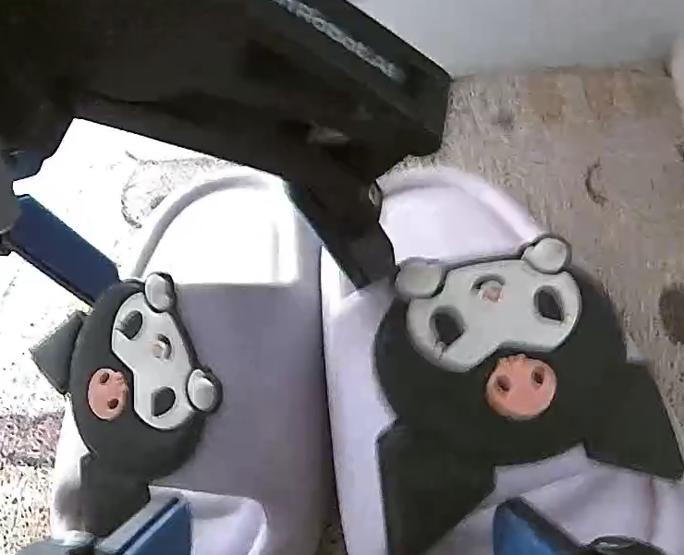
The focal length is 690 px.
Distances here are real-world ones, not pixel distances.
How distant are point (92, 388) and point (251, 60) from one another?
0.110 metres

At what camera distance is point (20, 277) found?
13.45 inches

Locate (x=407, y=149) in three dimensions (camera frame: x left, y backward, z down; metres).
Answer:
(-0.011, -0.115, -0.022)

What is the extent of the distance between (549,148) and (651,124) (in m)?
0.053

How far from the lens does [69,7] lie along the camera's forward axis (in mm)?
92

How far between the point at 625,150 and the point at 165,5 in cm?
25.5

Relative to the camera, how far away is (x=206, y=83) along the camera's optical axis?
10.7 cm

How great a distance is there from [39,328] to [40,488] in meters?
0.089

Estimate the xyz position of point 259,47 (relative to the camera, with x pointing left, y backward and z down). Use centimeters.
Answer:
(1.2, -10.0, -3.5)

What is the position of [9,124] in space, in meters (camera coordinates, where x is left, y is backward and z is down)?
(0.061, -0.115, -0.029)

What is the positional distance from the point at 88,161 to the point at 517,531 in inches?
14.03

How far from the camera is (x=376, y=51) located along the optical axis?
10.5cm

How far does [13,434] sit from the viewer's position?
272 mm

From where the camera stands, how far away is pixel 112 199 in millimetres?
363

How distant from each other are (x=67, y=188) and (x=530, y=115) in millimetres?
260

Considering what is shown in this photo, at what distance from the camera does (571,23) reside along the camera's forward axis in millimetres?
327

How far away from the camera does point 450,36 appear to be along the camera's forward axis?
0.336 meters

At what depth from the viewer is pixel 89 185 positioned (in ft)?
1.246
